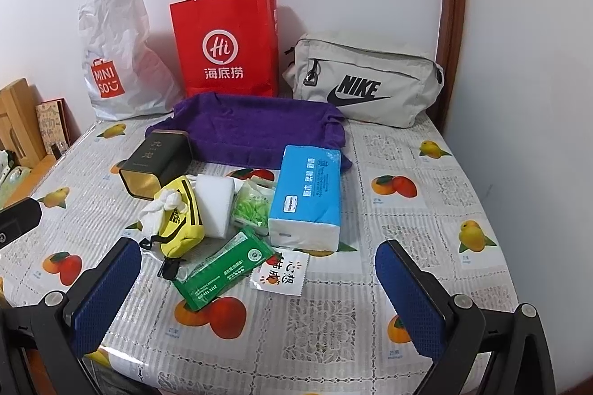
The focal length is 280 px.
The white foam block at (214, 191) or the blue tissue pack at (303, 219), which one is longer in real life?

the blue tissue pack

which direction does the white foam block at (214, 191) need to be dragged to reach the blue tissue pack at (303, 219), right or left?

right

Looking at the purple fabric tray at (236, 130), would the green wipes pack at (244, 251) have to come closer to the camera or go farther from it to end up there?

farther

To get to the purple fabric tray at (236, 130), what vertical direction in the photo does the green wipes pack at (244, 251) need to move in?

up

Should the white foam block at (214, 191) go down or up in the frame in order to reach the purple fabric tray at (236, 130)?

up

